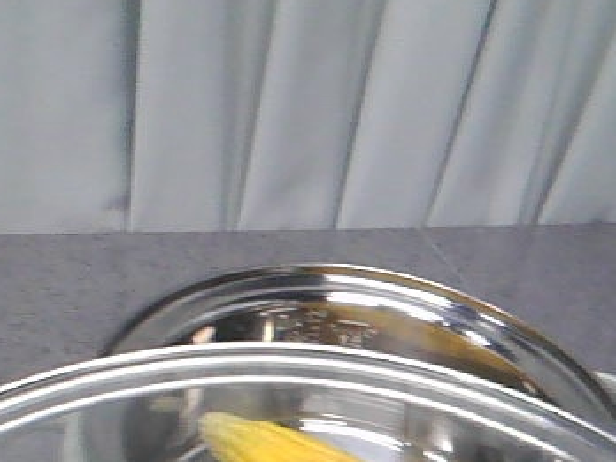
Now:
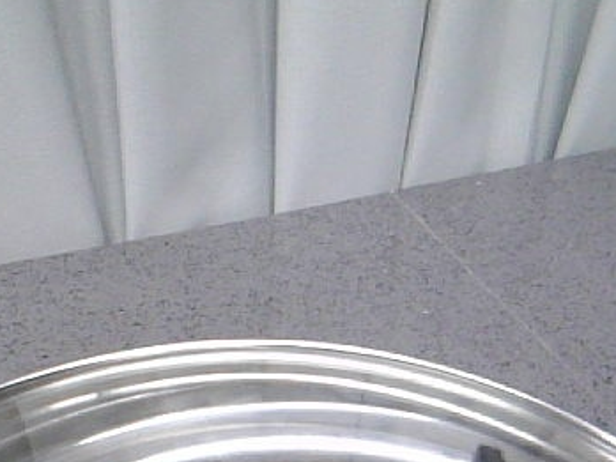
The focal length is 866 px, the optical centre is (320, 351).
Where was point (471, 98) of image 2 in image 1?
[483, 170]
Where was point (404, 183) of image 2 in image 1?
[428, 222]
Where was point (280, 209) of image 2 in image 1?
[340, 227]
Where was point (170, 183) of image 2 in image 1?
[272, 195]
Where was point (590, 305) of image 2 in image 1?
[543, 314]
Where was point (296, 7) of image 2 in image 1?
[375, 93]
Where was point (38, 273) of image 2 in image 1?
[178, 240]
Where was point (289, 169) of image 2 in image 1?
[351, 199]
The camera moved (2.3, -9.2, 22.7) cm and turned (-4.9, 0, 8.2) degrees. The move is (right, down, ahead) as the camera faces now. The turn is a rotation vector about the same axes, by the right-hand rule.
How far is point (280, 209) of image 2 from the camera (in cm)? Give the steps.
Match in image 1: (340, 227)
Lens distortion: small
Without the rotation = (340, 227) rotated by (4.9, 0, -8.2) degrees = (317, 149)
Parallax in y = 149 - 209 = -60 px
Pixels from centre = 149 - 351 = -202 px
Depth = (focal length · move down - pixels from centre · move ahead) / parallax = (866 · (-9.2) - (-202) · 22.7) / (-60) = (-7967.2 - (-4585.4)) / (-60) = -3381.8 / (-60) = 56.4 cm
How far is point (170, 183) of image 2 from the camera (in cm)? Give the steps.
Match in image 1: (272, 195)
Lens distortion: small
Without the rotation = (272, 195) rotated by (4.9, 0, -8.2) degrees = (244, 126)
Parallax in x = 244 - 170 = 74 px
Pixels from centre = 244 - 320 = -76 px
Depth = (focal length · move right - pixels from centre · move ahead) / parallax = (866 · 2.3 - (-76) · 22.7) / 74 = (1991.8 - (-1725.2)) / 74 = 3717 / 74 = 50.2 cm
